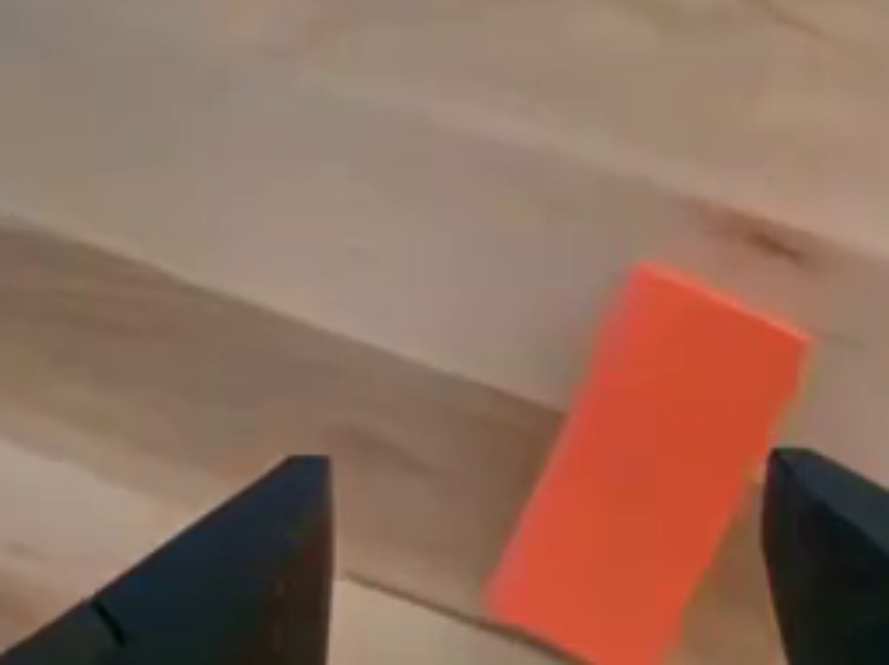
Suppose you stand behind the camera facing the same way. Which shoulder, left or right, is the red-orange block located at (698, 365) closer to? Right
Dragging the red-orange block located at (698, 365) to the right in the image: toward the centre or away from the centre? Away from the centre
